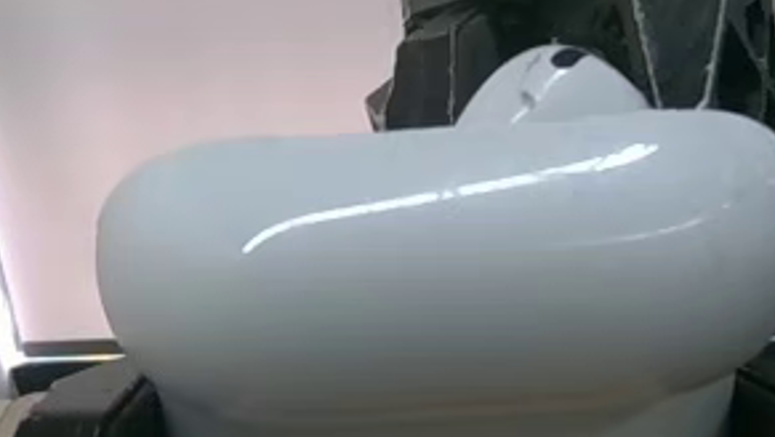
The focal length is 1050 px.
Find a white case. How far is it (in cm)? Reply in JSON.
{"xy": [454, 353], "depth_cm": 7.6}
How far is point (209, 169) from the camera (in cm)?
8.0
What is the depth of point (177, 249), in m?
0.077
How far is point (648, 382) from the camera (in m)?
0.078
